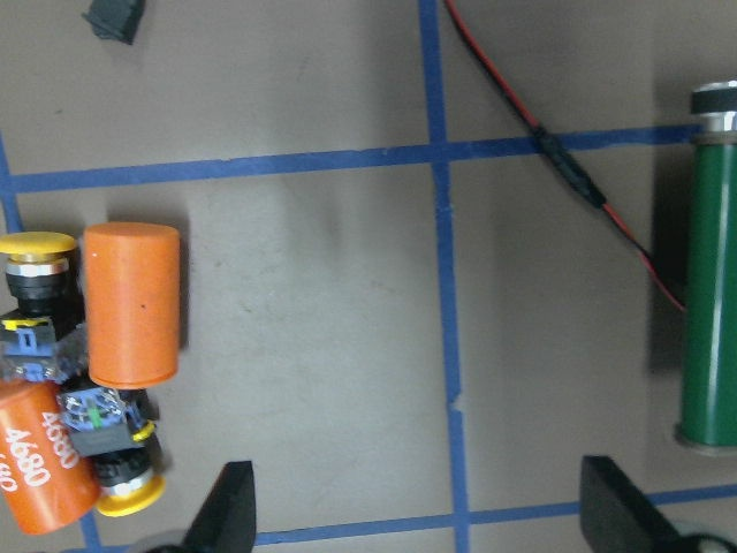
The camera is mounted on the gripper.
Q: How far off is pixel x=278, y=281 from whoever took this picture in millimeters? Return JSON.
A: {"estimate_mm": 313}
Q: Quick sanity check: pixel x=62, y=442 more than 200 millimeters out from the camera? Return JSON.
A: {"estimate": true}
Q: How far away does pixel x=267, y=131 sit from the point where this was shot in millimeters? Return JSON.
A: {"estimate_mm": 293}
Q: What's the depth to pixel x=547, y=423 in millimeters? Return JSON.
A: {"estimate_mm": 343}
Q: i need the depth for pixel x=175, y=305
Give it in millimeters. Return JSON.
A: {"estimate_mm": 288}
